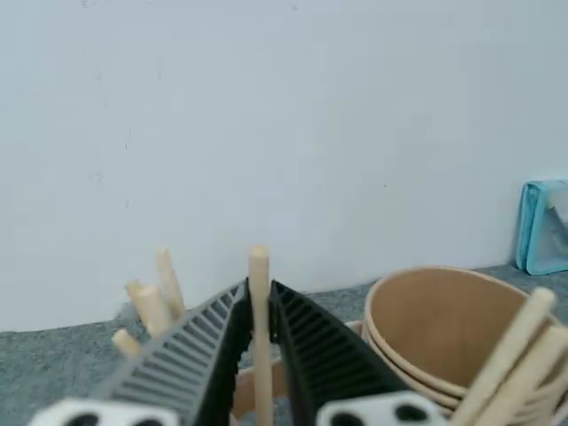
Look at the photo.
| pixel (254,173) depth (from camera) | 15.7 inches |
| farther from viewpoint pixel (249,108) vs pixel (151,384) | pixel (249,108) |
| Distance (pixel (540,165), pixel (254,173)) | 13.9 inches |
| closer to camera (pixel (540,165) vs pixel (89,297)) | pixel (89,297) |
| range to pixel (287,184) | 16.4 inches |
